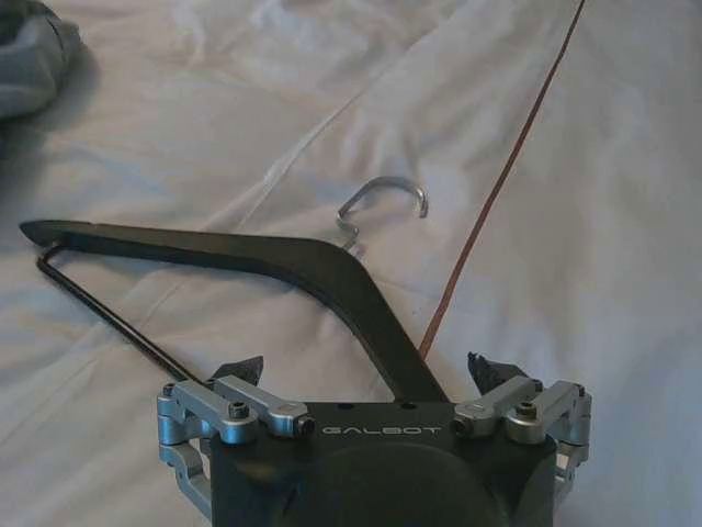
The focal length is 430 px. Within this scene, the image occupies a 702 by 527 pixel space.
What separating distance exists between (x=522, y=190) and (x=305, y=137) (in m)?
0.201

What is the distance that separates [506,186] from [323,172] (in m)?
0.152

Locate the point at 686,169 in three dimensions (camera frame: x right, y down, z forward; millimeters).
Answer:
(292, -83, 364)

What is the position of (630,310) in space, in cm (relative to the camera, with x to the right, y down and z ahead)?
(18.5, 2.9, 27.7)

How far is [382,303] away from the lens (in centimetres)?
27.9

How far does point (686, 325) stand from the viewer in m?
0.268

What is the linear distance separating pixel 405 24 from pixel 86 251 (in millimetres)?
528

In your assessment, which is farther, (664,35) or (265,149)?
(664,35)

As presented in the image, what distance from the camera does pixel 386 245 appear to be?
0.316 meters

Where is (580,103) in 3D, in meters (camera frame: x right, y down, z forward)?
(0.234, -0.162, 0.423)

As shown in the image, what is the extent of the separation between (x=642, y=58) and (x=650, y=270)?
1.141 ft

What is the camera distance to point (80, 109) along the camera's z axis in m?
0.447

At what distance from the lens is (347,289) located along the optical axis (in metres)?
0.283

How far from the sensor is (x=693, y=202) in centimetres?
34.0

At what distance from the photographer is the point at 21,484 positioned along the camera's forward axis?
0.738 feet

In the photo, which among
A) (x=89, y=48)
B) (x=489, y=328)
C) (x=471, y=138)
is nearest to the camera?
(x=489, y=328)

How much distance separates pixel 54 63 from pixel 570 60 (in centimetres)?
55.9

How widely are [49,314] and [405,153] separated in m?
0.300

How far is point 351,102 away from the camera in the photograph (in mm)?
444

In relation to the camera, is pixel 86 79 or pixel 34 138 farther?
pixel 86 79

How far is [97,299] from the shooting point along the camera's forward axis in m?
0.294

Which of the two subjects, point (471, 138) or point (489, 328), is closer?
point (489, 328)

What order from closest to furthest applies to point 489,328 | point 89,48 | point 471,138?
point 489,328 < point 471,138 < point 89,48
